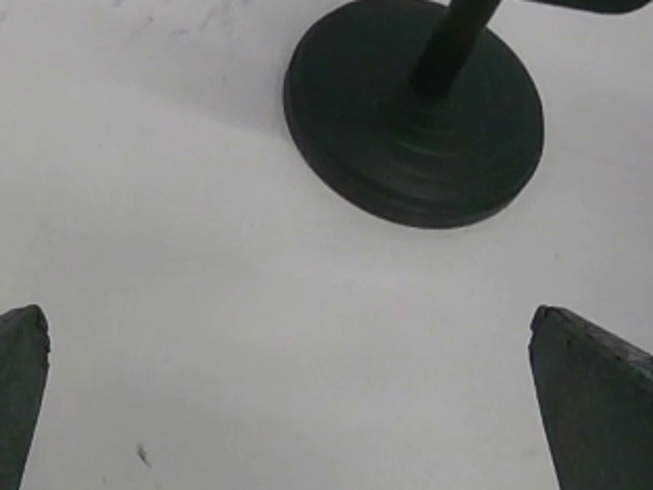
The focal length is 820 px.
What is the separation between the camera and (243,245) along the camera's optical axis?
30.0cm

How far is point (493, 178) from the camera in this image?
1.076 ft

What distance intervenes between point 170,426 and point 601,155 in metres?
0.224

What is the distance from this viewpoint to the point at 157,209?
29.9 centimetres

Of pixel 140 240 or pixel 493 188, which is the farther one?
pixel 493 188

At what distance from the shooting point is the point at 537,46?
38.9cm

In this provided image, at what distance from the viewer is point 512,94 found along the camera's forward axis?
1.139 ft

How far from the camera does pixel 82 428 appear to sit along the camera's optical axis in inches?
10.07

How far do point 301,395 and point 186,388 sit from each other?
0.039 metres

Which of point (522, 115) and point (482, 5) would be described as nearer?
point (482, 5)

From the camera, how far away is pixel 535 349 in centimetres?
14.8

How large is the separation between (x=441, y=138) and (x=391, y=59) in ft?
0.133

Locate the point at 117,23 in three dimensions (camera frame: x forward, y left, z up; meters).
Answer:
(0.334, 0.086, 0.092)

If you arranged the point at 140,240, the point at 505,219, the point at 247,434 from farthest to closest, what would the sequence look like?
the point at 505,219 → the point at 140,240 → the point at 247,434

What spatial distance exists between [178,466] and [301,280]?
8.0 centimetres

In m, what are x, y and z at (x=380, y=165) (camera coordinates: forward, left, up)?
(0.315, -0.021, 0.031)

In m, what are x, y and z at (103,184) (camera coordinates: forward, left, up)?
(0.298, 0.082, 0.022)

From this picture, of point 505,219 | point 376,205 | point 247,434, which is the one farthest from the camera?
point 505,219

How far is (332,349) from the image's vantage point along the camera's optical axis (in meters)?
0.290

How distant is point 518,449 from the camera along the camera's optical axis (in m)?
0.290

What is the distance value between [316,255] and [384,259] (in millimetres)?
27

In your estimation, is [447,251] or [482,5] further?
[447,251]

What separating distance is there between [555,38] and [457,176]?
0.117 metres
